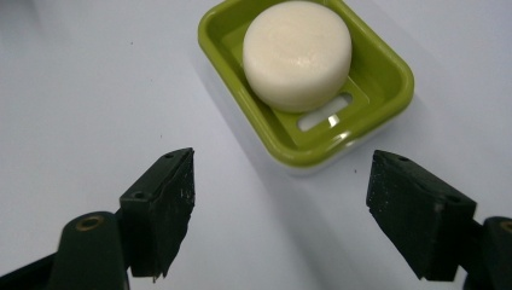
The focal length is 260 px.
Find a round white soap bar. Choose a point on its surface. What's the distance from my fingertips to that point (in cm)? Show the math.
Where the fingertips would meet: at (276, 160), depth ≈ 11.2 cm
Round white soap bar: at (297, 44), depth ≈ 14.6 cm
Forward = object depth - fingertip depth = 14.6 - 11.2 = 3.4 cm
Right of the fingertips ≈ 1.5 cm
Down from the fingertips ≈ -6.3 cm
Straight-line distance = √(forward² + right² + down²) = √(3.4² + 1.5² + (-6.3)²) = 7.3 cm
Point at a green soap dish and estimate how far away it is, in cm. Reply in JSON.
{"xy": [379, 85], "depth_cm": 16.2}
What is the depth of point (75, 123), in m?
0.213
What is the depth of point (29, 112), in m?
0.225
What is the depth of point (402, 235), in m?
0.077
